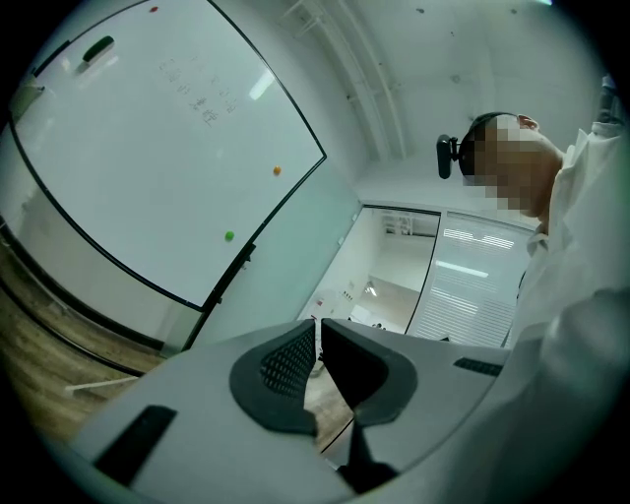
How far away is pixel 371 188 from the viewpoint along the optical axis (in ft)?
5.86

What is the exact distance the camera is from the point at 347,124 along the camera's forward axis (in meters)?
1.66

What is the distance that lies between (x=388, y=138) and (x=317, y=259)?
6.792ft

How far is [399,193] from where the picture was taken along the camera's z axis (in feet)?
5.07

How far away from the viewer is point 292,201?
120.4cm

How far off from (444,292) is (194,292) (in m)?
1.44

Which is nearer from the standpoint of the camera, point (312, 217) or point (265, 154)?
point (265, 154)

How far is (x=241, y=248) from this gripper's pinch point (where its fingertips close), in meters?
0.52

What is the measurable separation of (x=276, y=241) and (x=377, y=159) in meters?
2.15

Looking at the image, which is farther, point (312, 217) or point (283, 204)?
point (312, 217)

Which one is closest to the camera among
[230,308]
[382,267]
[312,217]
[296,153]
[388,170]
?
[296,153]

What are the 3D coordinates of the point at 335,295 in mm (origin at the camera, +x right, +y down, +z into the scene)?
(274, 642, 1981)

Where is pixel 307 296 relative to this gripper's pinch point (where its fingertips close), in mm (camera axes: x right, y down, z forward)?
(-82, 412, 1302)

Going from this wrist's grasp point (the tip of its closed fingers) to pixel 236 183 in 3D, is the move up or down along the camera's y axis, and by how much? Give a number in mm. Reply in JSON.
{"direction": "up", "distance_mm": 287}

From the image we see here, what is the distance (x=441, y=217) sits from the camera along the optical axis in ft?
3.70

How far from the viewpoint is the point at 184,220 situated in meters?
0.38

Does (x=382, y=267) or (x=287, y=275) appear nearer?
(x=287, y=275)

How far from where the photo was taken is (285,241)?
47.59 inches

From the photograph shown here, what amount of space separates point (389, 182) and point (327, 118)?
3.597ft

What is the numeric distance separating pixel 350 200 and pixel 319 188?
448 millimetres

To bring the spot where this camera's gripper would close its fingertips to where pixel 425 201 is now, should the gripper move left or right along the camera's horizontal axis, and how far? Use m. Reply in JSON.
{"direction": "right", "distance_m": 1.148}

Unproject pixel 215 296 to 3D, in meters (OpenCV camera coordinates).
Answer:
(-0.379, 0.181, 0.488)

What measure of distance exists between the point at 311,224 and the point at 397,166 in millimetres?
1608

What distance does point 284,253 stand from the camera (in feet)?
3.98

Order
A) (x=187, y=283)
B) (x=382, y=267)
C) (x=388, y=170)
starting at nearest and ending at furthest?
(x=187, y=283), (x=388, y=170), (x=382, y=267)

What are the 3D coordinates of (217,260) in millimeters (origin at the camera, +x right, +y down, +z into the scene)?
(-354, 40, 480)

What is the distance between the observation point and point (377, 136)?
1.75 m
